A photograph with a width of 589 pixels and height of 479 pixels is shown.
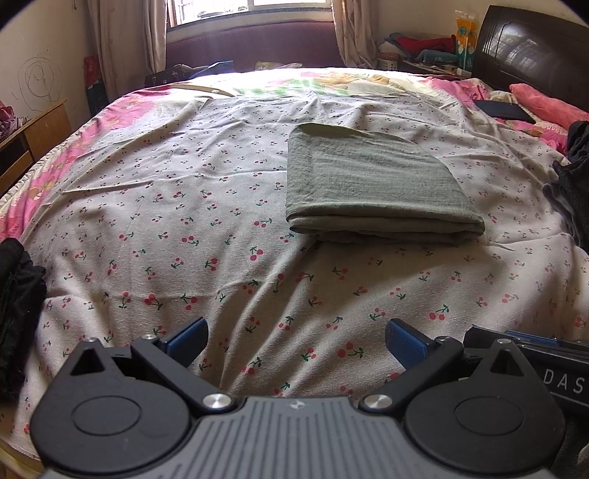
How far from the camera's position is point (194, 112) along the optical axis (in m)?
0.568

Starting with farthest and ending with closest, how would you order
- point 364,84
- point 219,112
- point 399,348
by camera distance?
point 364,84 > point 219,112 > point 399,348

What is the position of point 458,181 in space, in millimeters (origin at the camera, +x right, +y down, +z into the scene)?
(221, -101, 318)

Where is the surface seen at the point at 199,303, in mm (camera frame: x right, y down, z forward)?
(-87, 43, 232)

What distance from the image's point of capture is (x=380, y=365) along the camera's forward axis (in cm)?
18.3

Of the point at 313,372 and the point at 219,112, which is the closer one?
the point at 313,372

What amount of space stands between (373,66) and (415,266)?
2.198m

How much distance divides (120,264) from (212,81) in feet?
3.256

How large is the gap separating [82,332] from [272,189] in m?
0.268

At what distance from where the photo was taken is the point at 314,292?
234 millimetres

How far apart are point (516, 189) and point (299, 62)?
2002 mm

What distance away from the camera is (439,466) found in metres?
0.036

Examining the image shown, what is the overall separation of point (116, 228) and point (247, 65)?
2.040 meters

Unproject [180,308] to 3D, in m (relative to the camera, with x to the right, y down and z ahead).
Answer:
(-0.103, 0.046, 0.226)

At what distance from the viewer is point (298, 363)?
0.193 metres

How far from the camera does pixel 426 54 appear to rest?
1269 mm

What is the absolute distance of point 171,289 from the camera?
234mm

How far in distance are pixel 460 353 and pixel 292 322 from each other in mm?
150

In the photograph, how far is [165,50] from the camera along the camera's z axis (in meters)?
1.526

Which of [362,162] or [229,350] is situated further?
[362,162]

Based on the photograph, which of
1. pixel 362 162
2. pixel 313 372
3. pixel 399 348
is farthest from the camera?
pixel 362 162

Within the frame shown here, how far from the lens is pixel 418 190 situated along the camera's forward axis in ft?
0.878
